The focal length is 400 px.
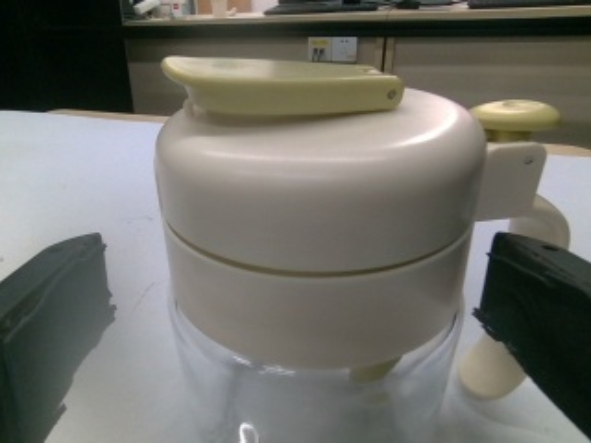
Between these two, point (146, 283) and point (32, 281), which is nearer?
point (32, 281)

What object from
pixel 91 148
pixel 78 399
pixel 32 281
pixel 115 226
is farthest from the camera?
pixel 91 148

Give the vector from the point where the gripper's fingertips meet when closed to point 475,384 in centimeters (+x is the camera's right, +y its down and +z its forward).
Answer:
(6.9, 5.5, 4.3)

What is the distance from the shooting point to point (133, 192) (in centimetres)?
32.4

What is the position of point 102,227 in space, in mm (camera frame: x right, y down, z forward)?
(-138, 5, 275)

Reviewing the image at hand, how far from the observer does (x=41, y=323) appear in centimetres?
5.7

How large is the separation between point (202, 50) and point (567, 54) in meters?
1.245

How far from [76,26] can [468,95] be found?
127.9 centimetres

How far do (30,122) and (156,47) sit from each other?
4.231ft

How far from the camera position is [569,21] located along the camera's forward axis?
1.246 meters

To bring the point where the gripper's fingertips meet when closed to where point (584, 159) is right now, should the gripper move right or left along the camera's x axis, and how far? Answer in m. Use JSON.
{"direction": "right", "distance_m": 0.256}

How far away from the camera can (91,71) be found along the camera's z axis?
121.8 centimetres

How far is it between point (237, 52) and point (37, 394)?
1.655m

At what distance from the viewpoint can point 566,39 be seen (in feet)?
4.157

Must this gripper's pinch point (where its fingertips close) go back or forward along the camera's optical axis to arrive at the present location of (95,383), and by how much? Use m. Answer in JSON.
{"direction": "forward", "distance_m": 0.051}

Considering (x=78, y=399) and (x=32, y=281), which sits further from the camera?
(x=78, y=399)

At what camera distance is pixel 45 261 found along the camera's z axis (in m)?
0.067

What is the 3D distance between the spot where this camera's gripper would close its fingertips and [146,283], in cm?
14.0

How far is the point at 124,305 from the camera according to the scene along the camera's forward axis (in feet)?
0.675

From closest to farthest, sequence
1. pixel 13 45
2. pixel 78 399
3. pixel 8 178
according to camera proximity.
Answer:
pixel 78 399
pixel 8 178
pixel 13 45

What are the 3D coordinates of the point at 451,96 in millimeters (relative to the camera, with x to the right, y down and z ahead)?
(535, -431, 1440)

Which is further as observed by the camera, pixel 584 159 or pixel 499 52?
pixel 499 52

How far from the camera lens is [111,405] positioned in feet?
0.510

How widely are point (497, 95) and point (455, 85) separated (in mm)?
136

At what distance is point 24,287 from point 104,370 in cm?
13.1

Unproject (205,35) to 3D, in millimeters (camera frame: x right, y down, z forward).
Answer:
(-355, -732, 1552)

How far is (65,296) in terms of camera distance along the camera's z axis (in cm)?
6.3
